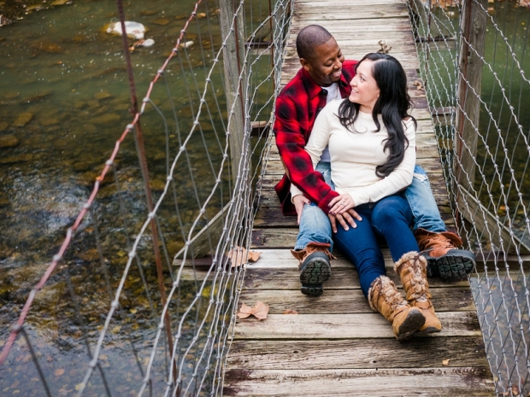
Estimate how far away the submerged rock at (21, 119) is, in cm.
622.3
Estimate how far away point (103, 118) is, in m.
6.133
